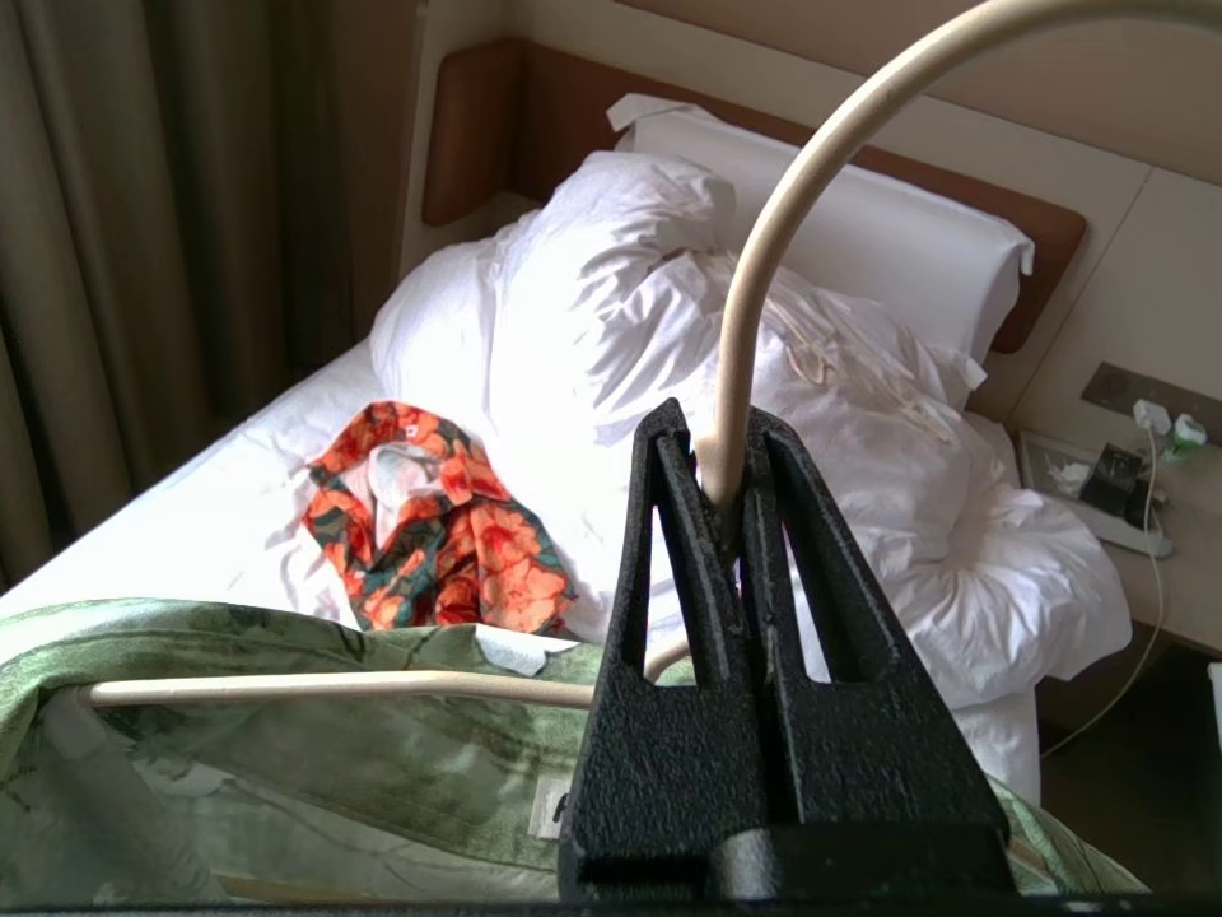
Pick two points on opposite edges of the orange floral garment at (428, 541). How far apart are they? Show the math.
Actual span ≈ 23.1 cm
Edge pixels: (350, 603), (502, 484)
Span in pixels = sqrt((502 - 350)^2 + (603 - 484)^2) = 193 px
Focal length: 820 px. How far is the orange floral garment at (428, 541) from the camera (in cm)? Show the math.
Depth = focal length * actual span / span in pixels = 820 * 23.1 / 193 = 98.1 cm
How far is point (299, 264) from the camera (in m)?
2.022
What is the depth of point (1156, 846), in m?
1.729
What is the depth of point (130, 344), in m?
1.665
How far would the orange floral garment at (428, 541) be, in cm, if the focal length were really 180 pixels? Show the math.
Depth = focal length * actual span / span in pixels = 180 * 23.1 / 193 = 21.5 cm
